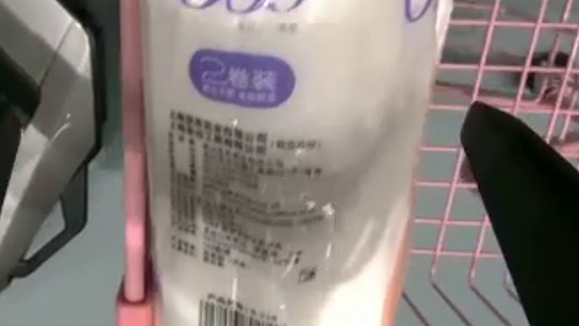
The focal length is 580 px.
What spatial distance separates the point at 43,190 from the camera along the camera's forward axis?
703mm

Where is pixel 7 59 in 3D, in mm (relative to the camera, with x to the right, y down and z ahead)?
(-327, -120, 623)

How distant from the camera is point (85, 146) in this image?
0.693 m

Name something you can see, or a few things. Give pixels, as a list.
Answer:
- pack (284,126)

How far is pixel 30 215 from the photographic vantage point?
2.358 feet

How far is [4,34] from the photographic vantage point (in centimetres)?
61.4

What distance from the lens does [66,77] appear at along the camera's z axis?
0.645m

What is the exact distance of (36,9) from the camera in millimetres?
615

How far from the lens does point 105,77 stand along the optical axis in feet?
2.232

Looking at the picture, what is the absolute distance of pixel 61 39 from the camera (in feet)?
2.074
